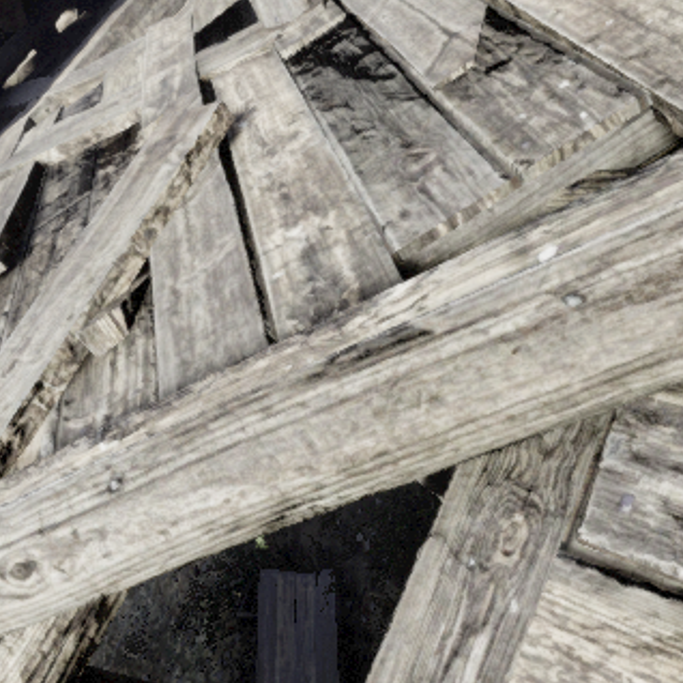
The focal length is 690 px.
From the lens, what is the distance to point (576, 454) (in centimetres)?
148

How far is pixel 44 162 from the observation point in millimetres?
4407

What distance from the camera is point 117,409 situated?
2136 millimetres

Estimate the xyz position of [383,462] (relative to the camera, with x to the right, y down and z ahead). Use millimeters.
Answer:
(98, 269, 1500)

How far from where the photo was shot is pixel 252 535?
1.75 metres

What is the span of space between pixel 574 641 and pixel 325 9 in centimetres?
331

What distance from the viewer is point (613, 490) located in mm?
1364

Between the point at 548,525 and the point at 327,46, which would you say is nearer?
the point at 548,525

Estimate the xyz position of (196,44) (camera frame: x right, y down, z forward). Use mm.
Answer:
(-906, -1900, 4551)

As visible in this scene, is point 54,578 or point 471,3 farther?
point 471,3

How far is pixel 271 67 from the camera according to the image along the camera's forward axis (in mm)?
3447

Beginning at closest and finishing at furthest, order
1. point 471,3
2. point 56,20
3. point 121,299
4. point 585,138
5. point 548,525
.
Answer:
1. point 548,525
2. point 585,138
3. point 121,299
4. point 471,3
5. point 56,20

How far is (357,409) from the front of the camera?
146cm

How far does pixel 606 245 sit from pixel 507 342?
260mm

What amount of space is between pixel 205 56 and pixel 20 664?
320 centimetres

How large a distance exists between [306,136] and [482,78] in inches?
28.9

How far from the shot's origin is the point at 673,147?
1.91 m

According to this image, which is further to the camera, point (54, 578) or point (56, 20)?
point (56, 20)

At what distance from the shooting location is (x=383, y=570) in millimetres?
8016

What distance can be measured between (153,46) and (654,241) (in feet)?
14.8

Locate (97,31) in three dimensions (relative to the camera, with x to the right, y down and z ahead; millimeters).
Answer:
(-2454, -3161, 7340)

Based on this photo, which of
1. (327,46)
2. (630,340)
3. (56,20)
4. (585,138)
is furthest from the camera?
(56,20)

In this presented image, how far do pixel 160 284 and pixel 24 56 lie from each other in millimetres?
7035
